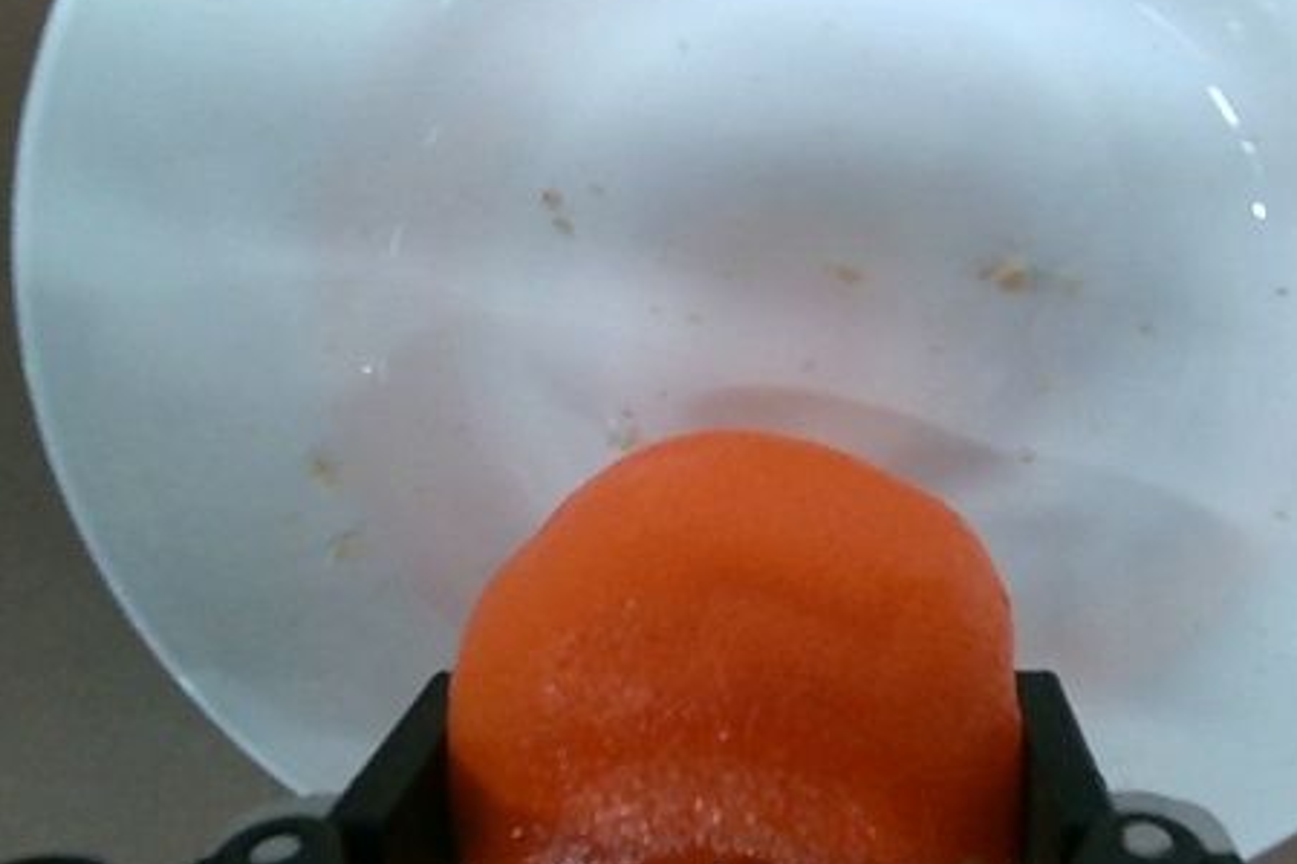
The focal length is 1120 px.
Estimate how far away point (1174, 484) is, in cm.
17.3
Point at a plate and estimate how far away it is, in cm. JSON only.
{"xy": [1058, 50], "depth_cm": 15.4}
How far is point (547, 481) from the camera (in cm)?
17.5
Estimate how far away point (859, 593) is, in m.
0.131
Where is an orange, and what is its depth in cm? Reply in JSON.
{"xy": [738, 729], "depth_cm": 12.0}
